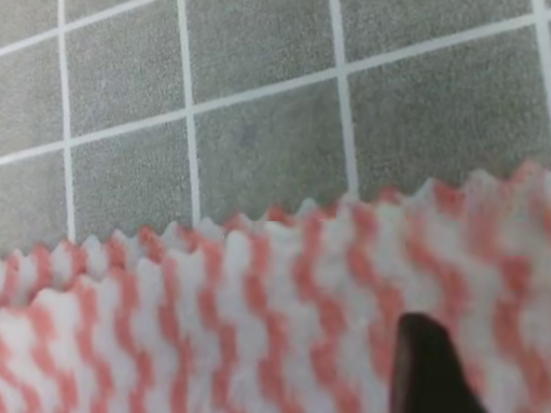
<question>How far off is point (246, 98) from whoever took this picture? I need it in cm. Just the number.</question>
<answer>18.3</answer>
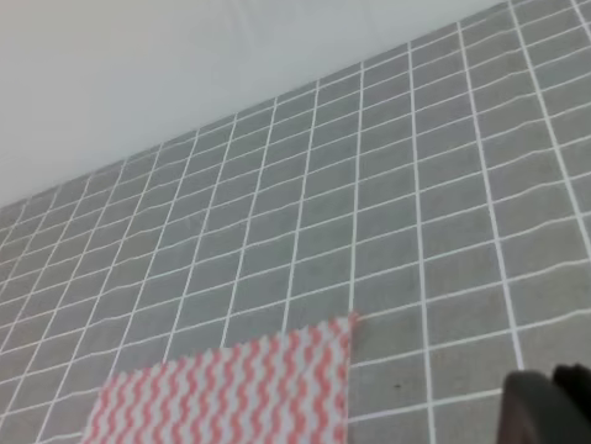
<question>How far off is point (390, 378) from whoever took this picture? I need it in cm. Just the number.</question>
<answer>39.7</answer>
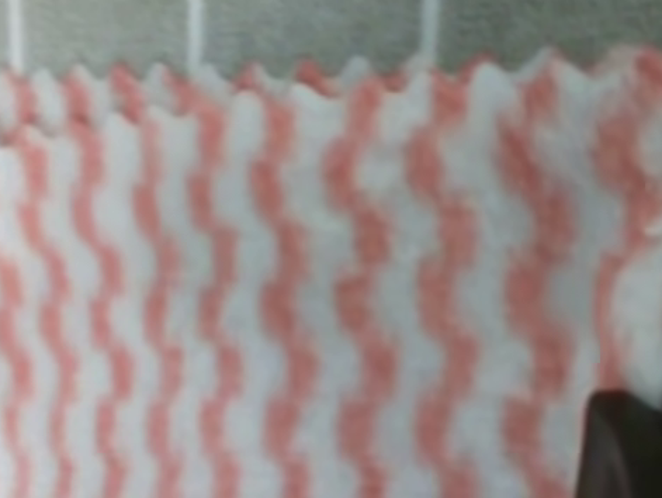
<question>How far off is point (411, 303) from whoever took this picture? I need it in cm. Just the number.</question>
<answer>14.0</answer>
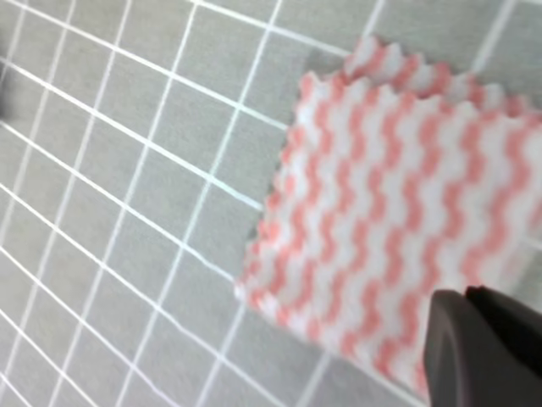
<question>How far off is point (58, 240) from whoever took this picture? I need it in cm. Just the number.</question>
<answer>32.7</answer>
